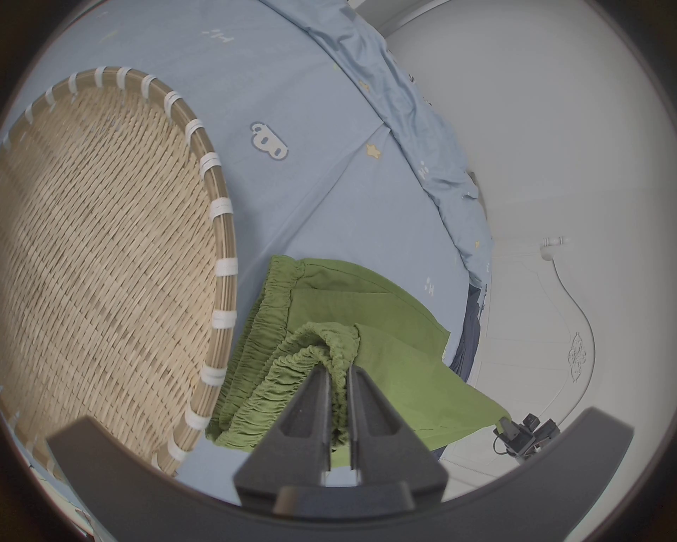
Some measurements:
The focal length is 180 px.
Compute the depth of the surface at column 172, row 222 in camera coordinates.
10.4 centimetres
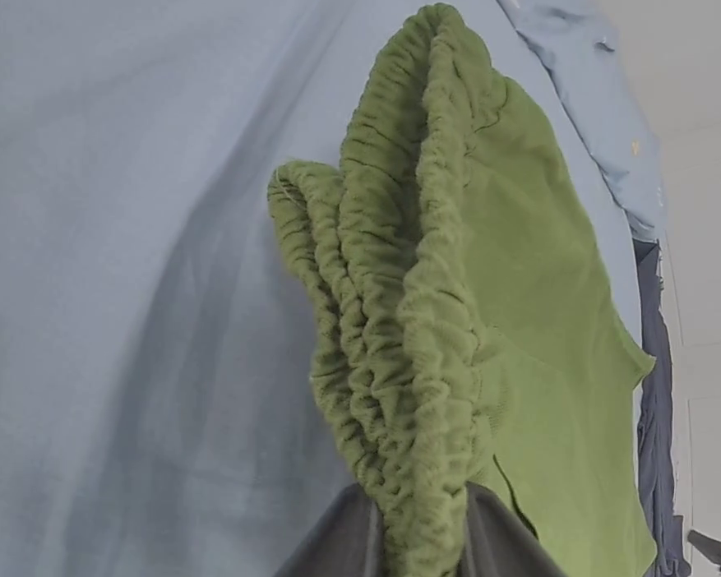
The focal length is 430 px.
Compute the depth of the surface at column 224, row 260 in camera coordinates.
11.8 centimetres
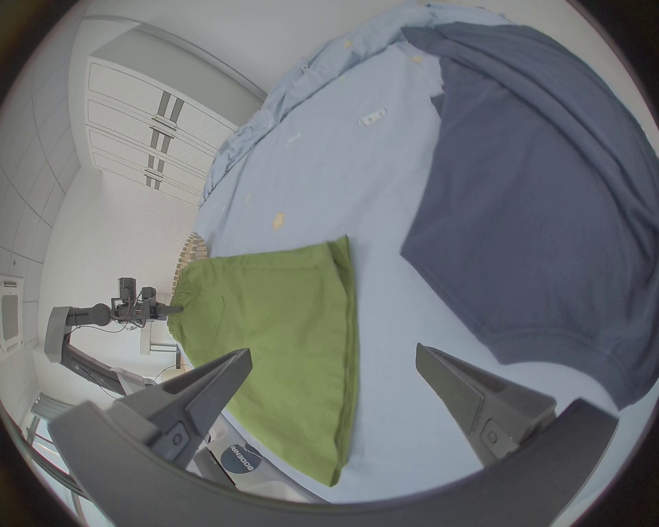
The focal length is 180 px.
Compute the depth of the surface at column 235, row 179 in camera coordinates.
61.4 centimetres
